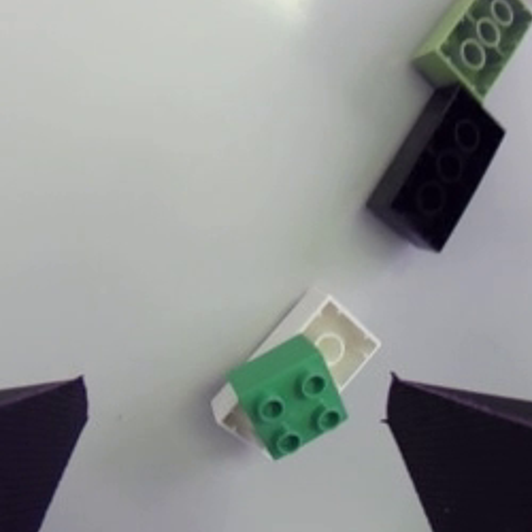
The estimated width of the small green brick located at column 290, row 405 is 3.0 centimeters.
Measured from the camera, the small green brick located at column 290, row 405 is 15.7 centimeters away.
